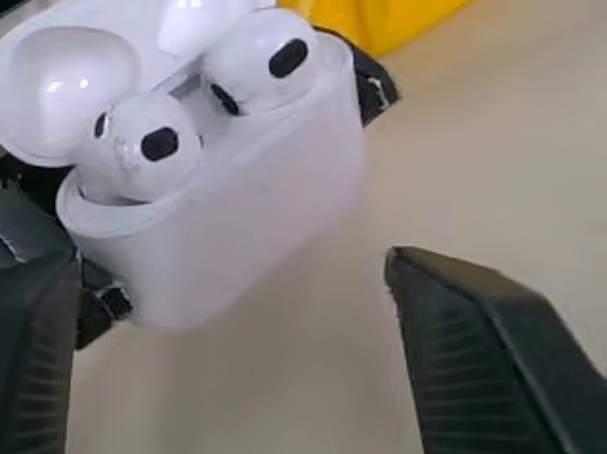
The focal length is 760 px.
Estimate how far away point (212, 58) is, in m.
0.122
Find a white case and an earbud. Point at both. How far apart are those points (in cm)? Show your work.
White case: pixel (277, 178), depth ~ 12.2 cm
Earbud: pixel (260, 65), depth ~ 11.9 cm
Offset across the image ~ 1.8 cm
Depth offset = 12.2 - 11.9 = 0.3 cm
Total distance = sqrt(offset across the image**2 + depth offset**2) = sqrt(1.8**2 + 0.3**2) = 1.8 cm
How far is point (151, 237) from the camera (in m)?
0.119
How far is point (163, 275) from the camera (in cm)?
12.5
